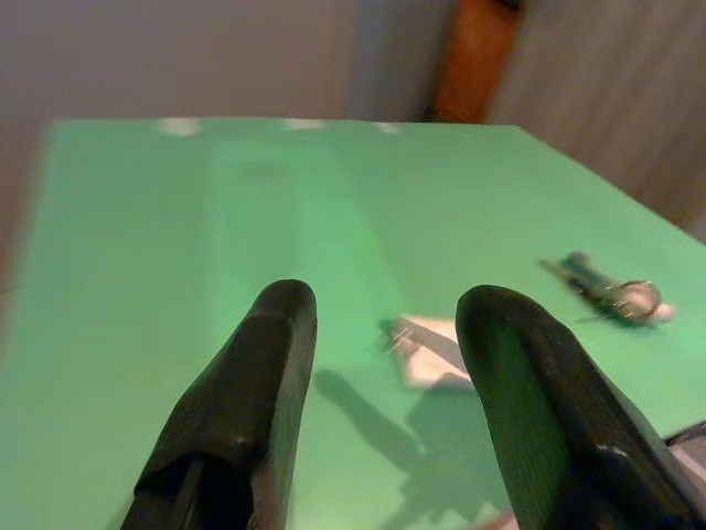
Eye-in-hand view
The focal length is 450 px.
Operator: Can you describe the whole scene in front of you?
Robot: My two dark gripper fingers are held over a flat green surface, with a small whitish item partly hidden behind the right finger. Another small, blurry object with green, metallic and pinkish parts lies further to the right. Behind the green surface are a plain greyish wall, a reddish-brown upright piece and what looks like a pale curtain.
Operator: how far between the point at [27, 308] and the point at [611, 296]
Tell me briefly.
Robot: Best guess: 37.6 cm.
Operator: Range to the point at [611, 296]? Tell me briefly.
Robot: About 32.6 cm from the camera.
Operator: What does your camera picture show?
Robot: It shows my two dark gripper fingers above a green surface with a couple of small objects lying on it.
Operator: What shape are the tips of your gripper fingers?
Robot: Rounded
